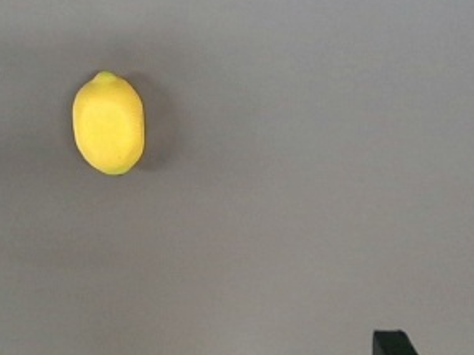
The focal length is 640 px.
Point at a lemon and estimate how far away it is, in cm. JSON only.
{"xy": [106, 111], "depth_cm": 54.5}
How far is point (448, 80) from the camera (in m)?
0.58
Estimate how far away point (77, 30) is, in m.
0.58
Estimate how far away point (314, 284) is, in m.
0.63
